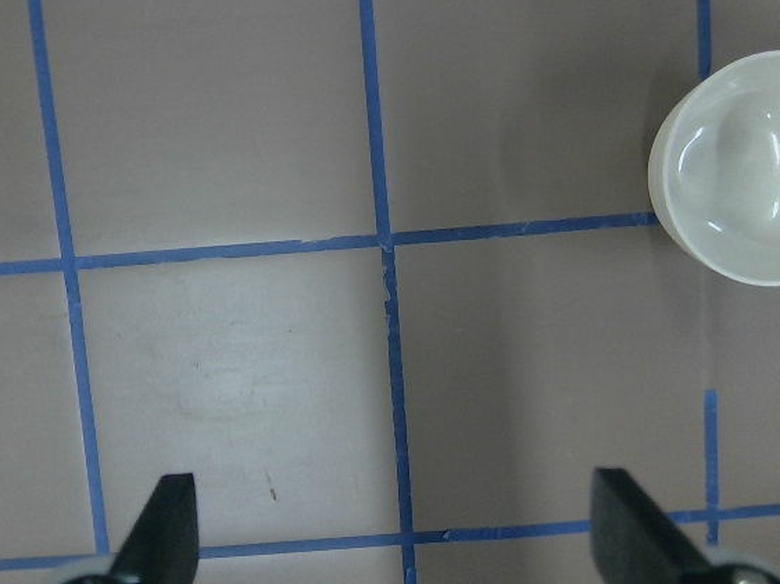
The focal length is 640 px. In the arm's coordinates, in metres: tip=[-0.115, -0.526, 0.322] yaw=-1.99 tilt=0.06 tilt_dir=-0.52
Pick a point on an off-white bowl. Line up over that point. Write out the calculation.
Off-white bowl: at (714, 168)
Spot straight below the gripper: (357, 305)
Gap right in the image ≈ 0.263 m
Gap up in the image ≈ 0.097 m
Image right, in the arm's axes = (cos(yaw), sin(yaw)) = (cos(-1.99), sin(-1.99)) = (-0.407, -0.913)
Image up, in the arm's axes = (-sin(yaw), cos(yaw)) = (0.913, -0.407)
Move = gap right × image right + gap up × image up = 0.263 × (-0.407, -0.913) + 0.097 × (0.913, -0.407) = (-0.018, -0.280) m
Target = tip + move = (-0.115, -0.526) + (-0.018, -0.280) = (-0.133, -0.806) m
Distance to move = √((-0.018)² + (-0.280)²) = 0.281 m
Already lined up (within 0.02 m)? 0.281 ≥ 0.02, so no
